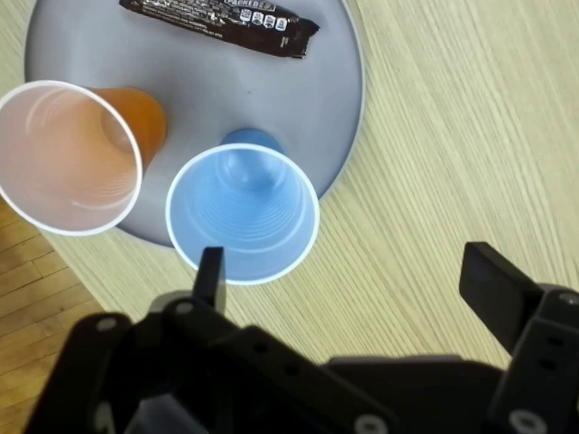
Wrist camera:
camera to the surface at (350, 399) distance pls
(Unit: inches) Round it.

approx. 3in

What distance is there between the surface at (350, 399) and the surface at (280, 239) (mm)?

approx. 241mm

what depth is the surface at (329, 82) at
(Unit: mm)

approx. 349mm

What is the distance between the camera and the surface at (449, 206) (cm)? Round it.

approx. 39cm

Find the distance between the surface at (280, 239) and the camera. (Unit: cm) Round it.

approx. 32cm

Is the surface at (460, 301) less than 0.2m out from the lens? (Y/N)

N

